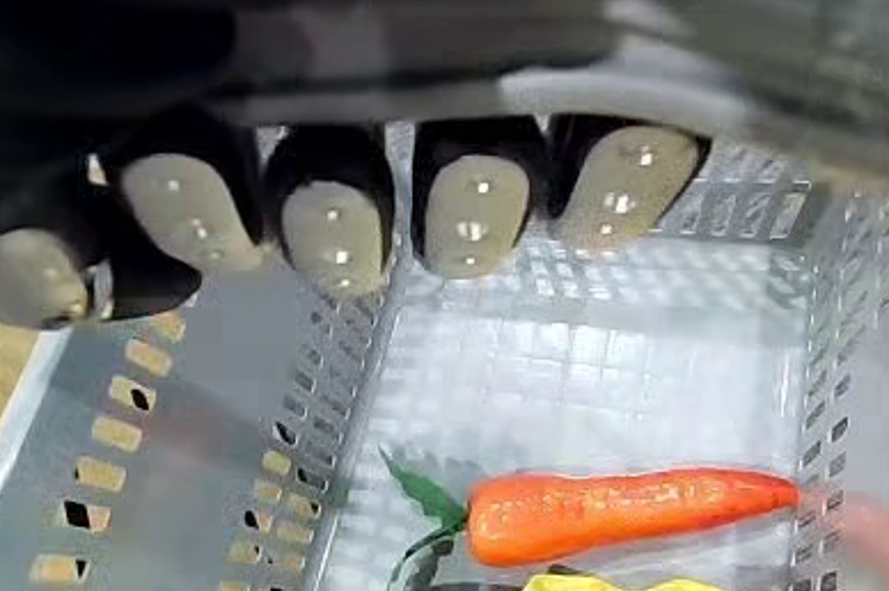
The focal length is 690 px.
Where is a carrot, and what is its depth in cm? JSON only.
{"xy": [530, 518], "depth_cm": 30.6}
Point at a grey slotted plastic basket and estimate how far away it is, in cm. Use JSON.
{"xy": [198, 514], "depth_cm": 26.3}
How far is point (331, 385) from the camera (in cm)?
34.6
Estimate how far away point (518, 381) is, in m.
0.356
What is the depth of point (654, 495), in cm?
29.7
